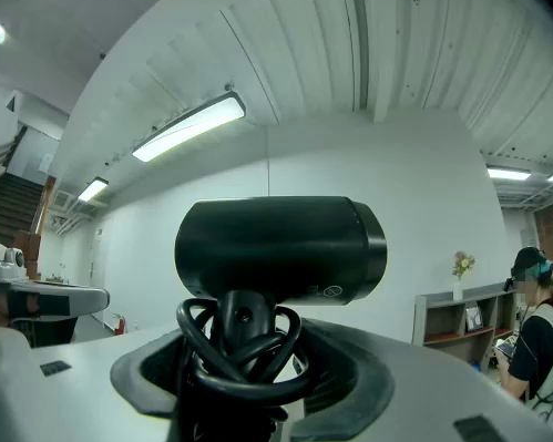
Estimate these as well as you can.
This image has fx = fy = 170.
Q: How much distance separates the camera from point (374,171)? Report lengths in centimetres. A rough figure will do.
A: 115 centimetres from the camera.
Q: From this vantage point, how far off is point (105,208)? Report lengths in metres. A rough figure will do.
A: Close to 2.39 metres.
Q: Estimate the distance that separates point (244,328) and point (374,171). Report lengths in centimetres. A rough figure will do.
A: approx 137 centimetres
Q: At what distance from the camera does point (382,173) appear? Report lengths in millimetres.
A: Roughly 1126 millimetres from the viewpoint.
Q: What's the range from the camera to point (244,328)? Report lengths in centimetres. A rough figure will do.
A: Somewhere near 7 centimetres.
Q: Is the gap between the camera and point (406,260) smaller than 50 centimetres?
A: no
